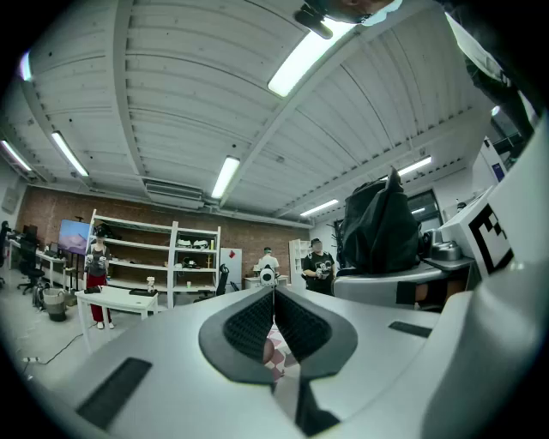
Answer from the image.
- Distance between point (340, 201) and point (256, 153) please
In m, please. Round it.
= 3.1
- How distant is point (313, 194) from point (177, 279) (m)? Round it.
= 3.9
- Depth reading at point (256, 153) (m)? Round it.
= 1.7
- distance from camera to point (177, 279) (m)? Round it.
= 2.5
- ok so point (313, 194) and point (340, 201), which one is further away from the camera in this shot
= point (340, 201)
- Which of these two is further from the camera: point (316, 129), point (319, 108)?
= point (316, 129)
